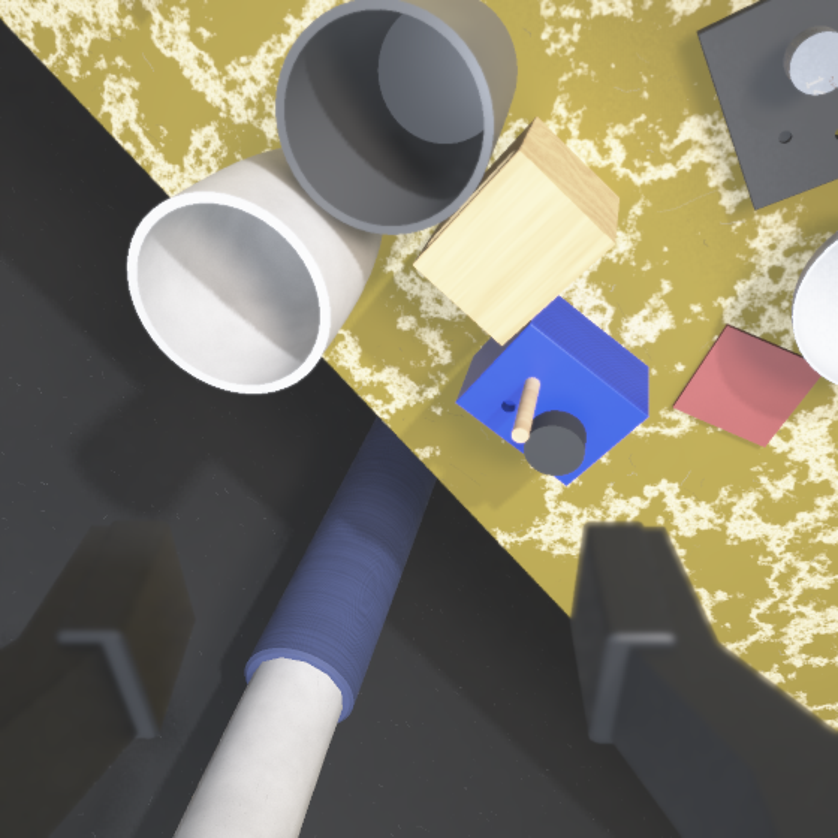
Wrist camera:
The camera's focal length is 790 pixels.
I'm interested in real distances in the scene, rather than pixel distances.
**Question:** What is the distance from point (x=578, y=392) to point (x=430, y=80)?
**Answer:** 6.4 in

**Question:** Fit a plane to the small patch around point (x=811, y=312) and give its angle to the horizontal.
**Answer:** 46°

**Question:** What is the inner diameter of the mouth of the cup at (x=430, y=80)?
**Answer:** 2.9 in

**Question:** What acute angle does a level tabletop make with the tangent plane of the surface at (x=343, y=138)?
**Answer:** 87°

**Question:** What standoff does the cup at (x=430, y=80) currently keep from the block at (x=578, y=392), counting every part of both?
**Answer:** 2.9 in

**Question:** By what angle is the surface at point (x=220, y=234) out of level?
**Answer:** 84°

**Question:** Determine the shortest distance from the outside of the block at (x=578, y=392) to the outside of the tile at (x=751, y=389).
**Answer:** 0.9 in

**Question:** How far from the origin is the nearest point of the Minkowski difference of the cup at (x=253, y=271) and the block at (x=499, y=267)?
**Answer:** 0.7 in

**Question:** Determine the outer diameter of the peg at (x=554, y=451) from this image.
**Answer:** 1.2 in

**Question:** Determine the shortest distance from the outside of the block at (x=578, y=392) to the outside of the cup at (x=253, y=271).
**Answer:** 2.8 in

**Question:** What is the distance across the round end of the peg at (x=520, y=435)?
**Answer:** 0.3 in

